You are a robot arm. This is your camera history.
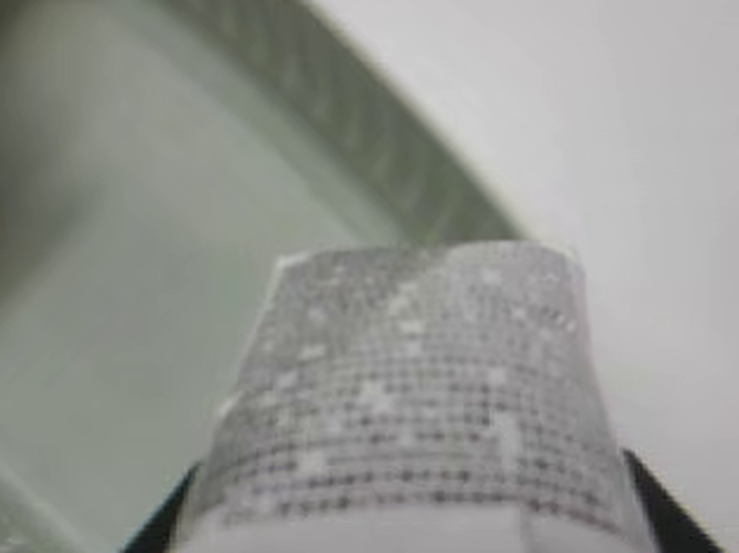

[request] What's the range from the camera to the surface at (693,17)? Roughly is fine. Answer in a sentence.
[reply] The camera is separated from the surface at (693,17) by 0.36 m.
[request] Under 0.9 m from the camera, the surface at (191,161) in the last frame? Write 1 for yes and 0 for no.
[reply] 1
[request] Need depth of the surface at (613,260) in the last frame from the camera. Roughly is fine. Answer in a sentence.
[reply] The surface at (613,260) in the last frame sits 0.35 m from the camera.
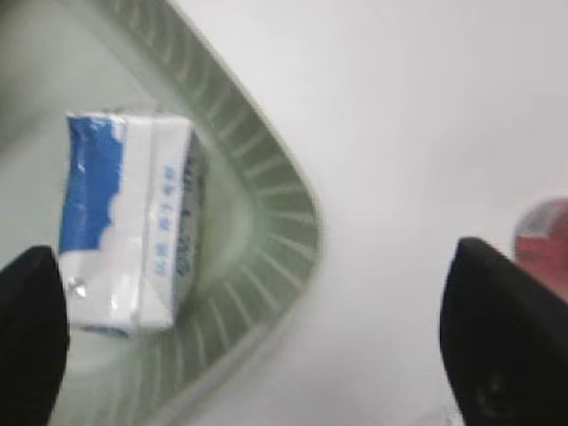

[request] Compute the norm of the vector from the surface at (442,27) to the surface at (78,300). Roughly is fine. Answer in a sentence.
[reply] The Euclidean distance from the surface at (442,27) to the surface at (78,300) measures 0.24 m.
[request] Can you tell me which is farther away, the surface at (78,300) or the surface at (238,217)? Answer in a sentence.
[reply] Depth comparison of the surface at (78,300) and the surface at (238,217): the farther is the surface at (238,217).
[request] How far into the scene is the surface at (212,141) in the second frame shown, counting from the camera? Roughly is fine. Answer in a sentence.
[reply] Measured from the camera, the surface at (212,141) in the second frame shown is 0.37 m away.
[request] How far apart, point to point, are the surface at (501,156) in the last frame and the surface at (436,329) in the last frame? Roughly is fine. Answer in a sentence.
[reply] The estimated distance from the surface at (436,329) in the last frame to the surface at (501,156) in the last frame is 0.10 m.
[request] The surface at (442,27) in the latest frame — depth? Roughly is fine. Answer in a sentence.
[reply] The depth at the surface at (442,27) in the latest frame is 0.37 m.
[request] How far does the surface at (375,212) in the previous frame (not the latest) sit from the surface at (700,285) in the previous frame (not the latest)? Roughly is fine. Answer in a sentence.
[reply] From the surface at (700,285) in the previous frame (not the latest) to the surface at (375,212) in the previous frame (not the latest) it is 0.10 m.
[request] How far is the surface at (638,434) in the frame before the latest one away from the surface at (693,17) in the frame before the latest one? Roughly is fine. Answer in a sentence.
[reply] The actual distance between the surface at (638,434) in the frame before the latest one and the surface at (693,17) in the frame before the latest one is close to 0.13 m.
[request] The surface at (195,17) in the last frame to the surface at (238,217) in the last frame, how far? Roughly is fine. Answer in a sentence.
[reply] The straight-line distance between the surface at (195,17) in the last frame and the surface at (238,217) in the last frame is 0.11 m.
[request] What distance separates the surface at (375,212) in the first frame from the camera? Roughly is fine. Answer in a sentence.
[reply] The distance from the camera to the surface at (375,212) in the first frame comes out to 0.34 m.
